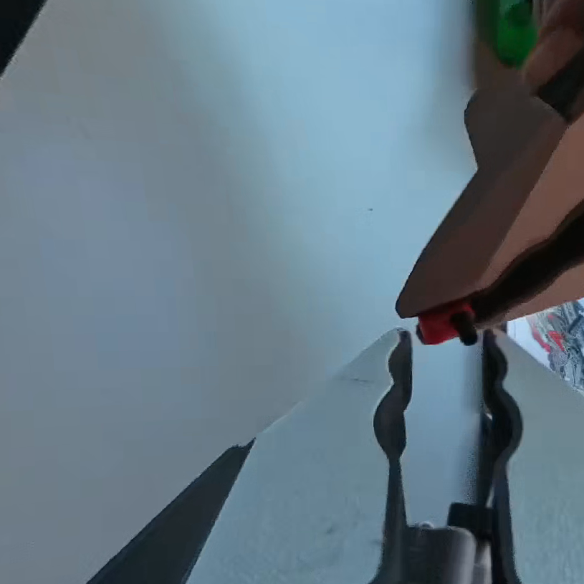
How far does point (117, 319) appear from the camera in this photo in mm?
236

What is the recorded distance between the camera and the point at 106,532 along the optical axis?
0.665ft

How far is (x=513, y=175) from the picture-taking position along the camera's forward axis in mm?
133

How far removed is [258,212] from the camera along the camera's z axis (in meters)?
0.281

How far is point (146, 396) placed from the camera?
0.745 feet

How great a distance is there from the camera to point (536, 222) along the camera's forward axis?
136 mm

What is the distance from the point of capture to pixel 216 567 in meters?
0.075

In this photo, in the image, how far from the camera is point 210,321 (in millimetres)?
249

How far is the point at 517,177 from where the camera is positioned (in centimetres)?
13.2
